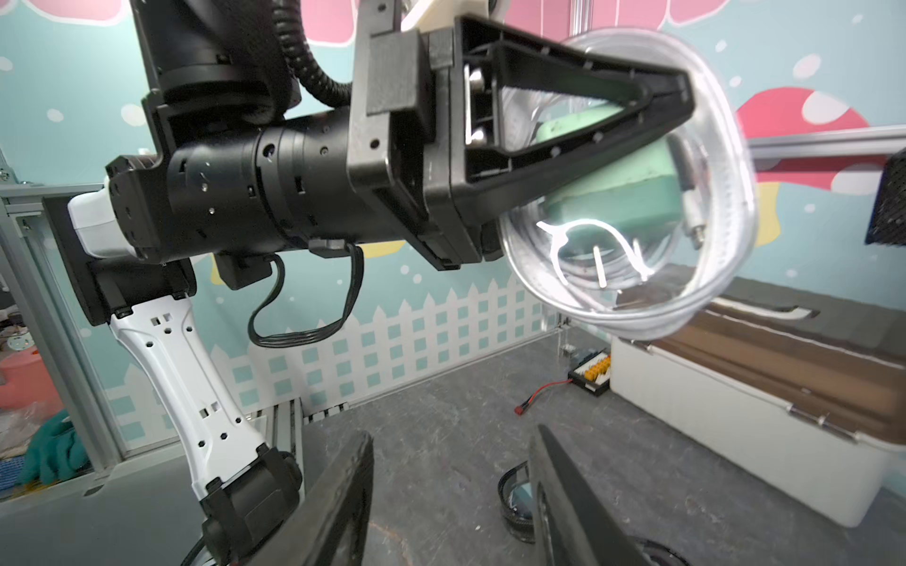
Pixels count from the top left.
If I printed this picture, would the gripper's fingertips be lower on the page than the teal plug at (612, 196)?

Yes.

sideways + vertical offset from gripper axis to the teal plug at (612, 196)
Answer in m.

Go 0.054 m to the right and 0.063 m up.

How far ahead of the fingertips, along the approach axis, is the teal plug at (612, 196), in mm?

Around 42 mm forward.

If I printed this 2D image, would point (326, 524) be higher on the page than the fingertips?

No.

